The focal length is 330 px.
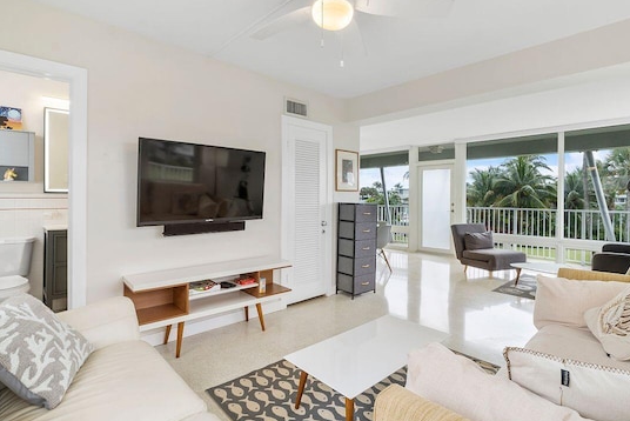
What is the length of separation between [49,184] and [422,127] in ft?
16.6

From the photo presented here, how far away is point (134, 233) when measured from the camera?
264 centimetres

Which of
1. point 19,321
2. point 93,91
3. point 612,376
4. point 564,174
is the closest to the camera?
point 612,376

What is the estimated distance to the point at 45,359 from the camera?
131cm

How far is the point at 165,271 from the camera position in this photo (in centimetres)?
274

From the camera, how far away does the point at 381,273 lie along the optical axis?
5.27 m

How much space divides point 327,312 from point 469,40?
2.82 m

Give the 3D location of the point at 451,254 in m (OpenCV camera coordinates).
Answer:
(2.87, 0.92, 6.65)

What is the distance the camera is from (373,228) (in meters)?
4.10

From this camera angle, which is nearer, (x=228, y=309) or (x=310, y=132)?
(x=228, y=309)

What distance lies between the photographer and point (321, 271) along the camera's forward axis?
3.98 meters

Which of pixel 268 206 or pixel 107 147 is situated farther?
pixel 268 206

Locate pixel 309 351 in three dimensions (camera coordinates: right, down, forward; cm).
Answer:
(-3, 81, 190)

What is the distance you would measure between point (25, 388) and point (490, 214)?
22.5ft

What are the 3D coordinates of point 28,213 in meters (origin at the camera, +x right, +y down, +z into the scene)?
(-2.79, 0.03, 3.37)

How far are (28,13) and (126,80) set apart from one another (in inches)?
24.1

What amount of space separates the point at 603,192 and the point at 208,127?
598 centimetres

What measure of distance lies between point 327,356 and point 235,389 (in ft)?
2.24

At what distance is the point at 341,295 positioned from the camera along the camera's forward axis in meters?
4.05

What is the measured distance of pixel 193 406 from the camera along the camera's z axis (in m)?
1.29

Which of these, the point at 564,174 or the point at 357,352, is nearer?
the point at 357,352

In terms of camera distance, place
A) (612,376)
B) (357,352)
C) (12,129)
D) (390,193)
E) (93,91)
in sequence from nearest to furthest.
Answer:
1. (612,376)
2. (357,352)
3. (93,91)
4. (12,129)
5. (390,193)

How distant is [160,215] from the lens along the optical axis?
258cm
